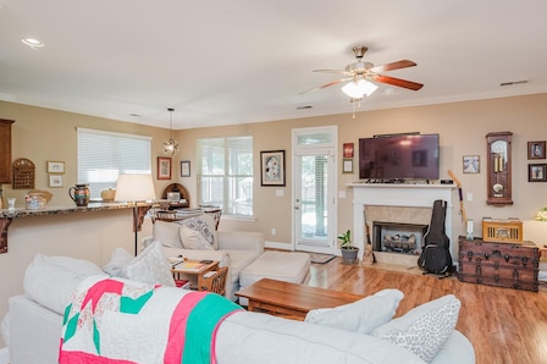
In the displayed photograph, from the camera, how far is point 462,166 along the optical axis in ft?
16.3

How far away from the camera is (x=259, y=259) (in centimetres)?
382

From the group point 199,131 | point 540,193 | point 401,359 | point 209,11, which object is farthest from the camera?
point 199,131

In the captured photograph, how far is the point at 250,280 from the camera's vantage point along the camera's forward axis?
3380mm

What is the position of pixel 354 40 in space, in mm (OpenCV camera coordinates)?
(726, -1246, 3066)

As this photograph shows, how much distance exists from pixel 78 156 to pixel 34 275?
4.84m

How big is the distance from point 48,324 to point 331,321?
1263mm

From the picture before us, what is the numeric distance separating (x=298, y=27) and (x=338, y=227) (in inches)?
155

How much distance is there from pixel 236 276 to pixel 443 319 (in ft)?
8.35

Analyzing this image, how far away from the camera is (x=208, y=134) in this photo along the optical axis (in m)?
7.49

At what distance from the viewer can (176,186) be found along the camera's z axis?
774 centimetres

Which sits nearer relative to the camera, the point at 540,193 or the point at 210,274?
the point at 210,274

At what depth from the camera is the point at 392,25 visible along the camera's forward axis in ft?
8.99

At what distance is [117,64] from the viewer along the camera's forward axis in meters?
3.77

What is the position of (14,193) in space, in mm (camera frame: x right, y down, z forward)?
(-3778, 180, 5124)

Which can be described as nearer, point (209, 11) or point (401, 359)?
point (401, 359)

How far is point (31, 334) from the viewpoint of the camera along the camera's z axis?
1617mm

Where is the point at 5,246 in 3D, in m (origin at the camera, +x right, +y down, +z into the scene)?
(-1.93, 0.47, 2.52)

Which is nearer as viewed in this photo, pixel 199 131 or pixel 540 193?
pixel 540 193

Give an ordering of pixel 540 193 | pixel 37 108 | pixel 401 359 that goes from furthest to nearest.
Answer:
pixel 37 108 → pixel 540 193 → pixel 401 359

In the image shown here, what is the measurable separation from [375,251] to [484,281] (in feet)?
5.53

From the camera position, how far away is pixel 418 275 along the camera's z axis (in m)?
4.73

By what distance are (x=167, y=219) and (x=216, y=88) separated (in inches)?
98.4
